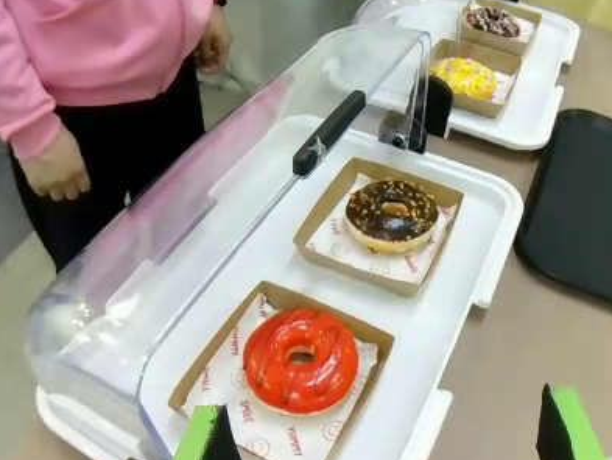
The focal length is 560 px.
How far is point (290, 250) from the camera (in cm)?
55.8
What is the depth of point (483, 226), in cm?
59.3
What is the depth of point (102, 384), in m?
0.284
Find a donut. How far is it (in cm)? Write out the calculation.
Location: (299, 356)
Endpoints: (243, 362), (357, 362)
Size in the image = 357 - 243 = 114 px
Physical size ≈ 9.1 cm
Distance from the camera = focal length * physical size / size in the image = 560 * 9.1 / 114 = 44.7 cm
